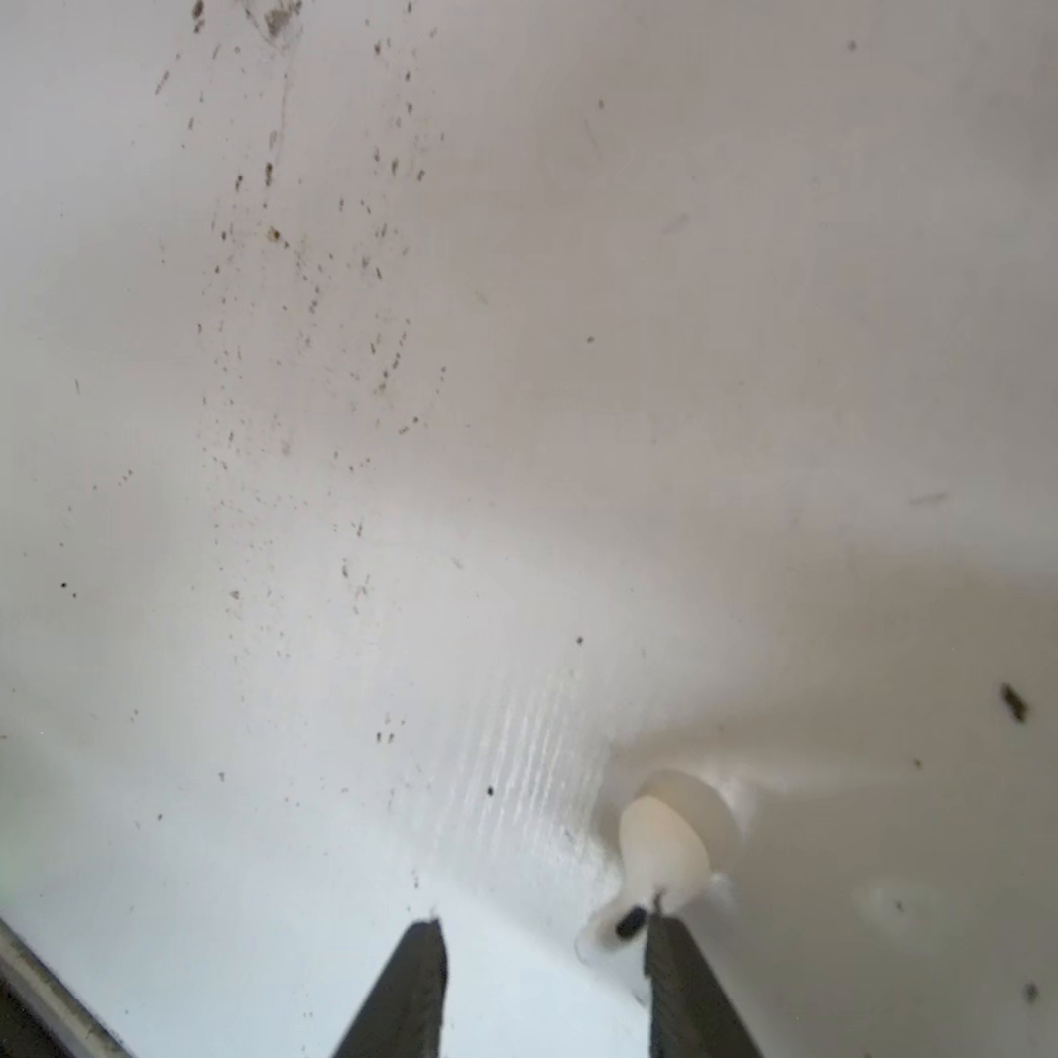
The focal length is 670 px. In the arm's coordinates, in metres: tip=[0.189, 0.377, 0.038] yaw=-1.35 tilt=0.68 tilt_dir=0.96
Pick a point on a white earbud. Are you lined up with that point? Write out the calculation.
White earbud: at (664, 839)
Spot straight below the gripper: (613, 878)
Error right in the picture ≈ 0.011 m
Error up in the picture ≈ 0.010 m
Picture right, in the arm's axes = (cos(yaw), sin(yaw)) = (cos(-1.35), sin(-1.35)) = (0.219, -0.976)
Picture up, in the arm's axes = (-sin(yaw), cos(yaw)) = (0.976, 0.219)
Move = error right × picture right + error up × picture up = 0.011 × (0.219, -0.976) + 0.010 × (0.976, 0.219) = (0.012, -0.009) m
Target = tip + move = (0.189, 0.377) + (0.012, -0.009) = (0.201, 0.368) m
Length of the move = √(0.012² + (-0.009)²) = 0.015 m
Lined up (within 0.02 m)? 0.015 < 0.02, so yes
